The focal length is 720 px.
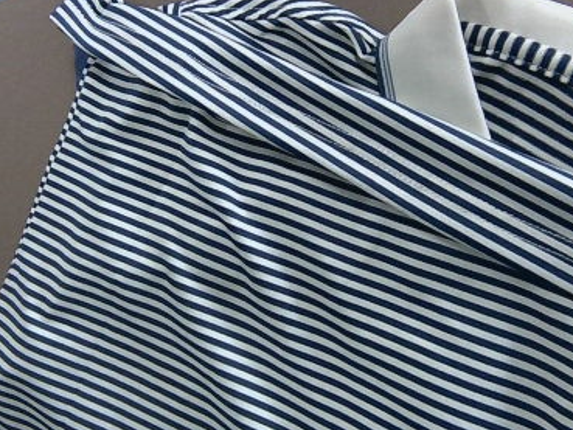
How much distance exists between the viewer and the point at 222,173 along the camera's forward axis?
346 mm

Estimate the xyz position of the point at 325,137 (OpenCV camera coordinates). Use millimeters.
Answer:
(18, -35, 324)

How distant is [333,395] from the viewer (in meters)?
0.320

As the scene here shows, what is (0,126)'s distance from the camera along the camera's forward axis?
41.1 centimetres

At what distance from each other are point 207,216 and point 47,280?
0.317 ft

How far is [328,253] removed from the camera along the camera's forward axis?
32.7 cm

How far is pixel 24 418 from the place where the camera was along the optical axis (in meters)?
0.373

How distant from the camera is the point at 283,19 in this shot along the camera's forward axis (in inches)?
13.46

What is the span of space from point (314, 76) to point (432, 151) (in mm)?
65

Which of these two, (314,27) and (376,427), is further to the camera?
(314,27)

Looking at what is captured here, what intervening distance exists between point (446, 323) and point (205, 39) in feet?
0.571

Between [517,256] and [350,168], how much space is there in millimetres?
81

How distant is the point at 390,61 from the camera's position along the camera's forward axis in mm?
322

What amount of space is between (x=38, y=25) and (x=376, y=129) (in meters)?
0.211

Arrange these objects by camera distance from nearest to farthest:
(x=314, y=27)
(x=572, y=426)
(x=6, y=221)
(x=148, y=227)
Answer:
(x=572, y=426), (x=314, y=27), (x=148, y=227), (x=6, y=221)

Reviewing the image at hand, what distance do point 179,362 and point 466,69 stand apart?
0.192 metres

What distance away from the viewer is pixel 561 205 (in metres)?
0.284

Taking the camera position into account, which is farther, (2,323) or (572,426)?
(2,323)

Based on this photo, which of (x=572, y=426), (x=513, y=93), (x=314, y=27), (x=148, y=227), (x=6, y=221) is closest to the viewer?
(x=572, y=426)

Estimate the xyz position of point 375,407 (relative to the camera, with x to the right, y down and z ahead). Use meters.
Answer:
(0.039, 0.084, 0.311)

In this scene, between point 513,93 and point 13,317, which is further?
point 13,317

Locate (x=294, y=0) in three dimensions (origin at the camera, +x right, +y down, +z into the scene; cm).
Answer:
(0.4, -10.2, 34.4)

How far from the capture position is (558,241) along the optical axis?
0.285m
